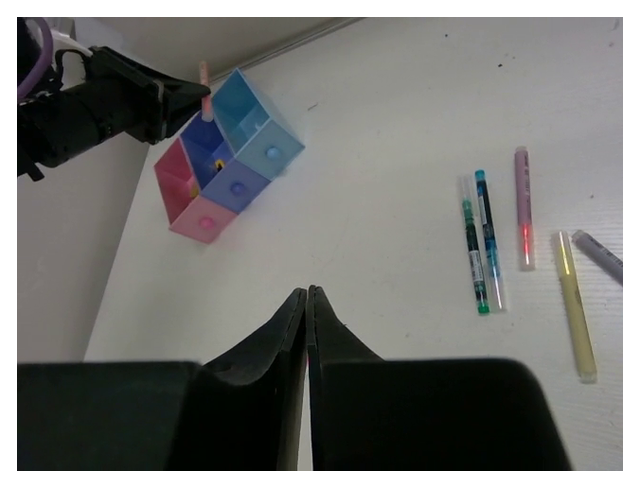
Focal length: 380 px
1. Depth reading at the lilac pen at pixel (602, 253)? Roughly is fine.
about 291 mm
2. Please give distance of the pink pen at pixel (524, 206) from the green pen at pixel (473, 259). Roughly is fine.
about 65 mm
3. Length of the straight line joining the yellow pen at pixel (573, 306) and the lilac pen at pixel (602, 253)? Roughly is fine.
about 47 mm
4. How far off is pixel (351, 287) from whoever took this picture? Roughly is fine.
about 424 mm
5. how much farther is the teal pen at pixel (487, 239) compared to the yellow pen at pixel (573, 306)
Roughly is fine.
about 57 mm
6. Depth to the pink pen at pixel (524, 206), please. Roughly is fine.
about 336 mm
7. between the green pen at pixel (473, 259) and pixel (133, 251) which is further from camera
pixel (133, 251)
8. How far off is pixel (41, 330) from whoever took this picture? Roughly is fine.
about 709 mm
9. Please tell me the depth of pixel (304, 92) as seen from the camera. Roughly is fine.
about 585 mm
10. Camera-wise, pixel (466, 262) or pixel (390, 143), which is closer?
pixel (466, 262)
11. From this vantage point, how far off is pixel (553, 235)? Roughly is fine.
about 319 mm
